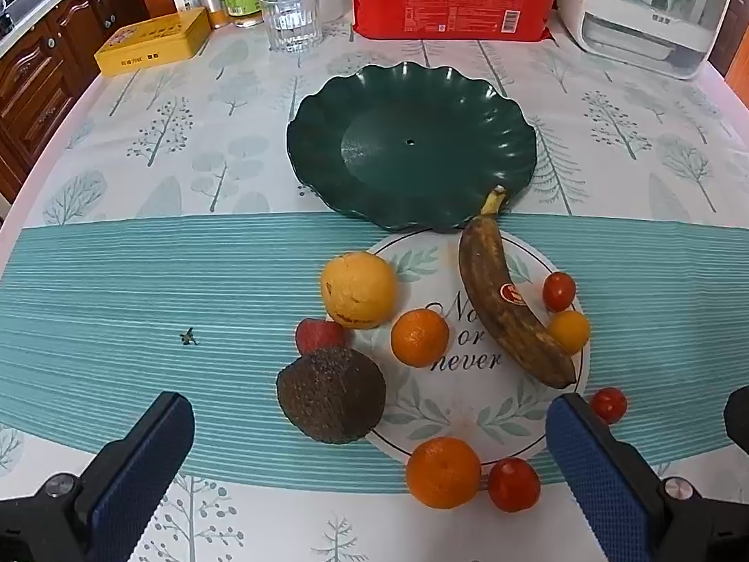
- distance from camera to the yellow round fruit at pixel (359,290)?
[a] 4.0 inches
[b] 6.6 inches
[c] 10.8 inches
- [c]
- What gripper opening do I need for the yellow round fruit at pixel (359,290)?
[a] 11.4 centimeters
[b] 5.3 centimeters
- [b]
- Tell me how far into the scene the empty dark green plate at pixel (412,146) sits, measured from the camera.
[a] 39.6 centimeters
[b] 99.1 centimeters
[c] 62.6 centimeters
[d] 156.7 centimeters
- [a]
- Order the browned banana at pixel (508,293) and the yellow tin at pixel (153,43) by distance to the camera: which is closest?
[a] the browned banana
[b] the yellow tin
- [a]
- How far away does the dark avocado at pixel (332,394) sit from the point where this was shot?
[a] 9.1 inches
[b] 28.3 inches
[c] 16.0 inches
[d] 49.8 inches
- [a]
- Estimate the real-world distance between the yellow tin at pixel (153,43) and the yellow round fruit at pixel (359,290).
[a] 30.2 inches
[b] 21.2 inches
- [b]
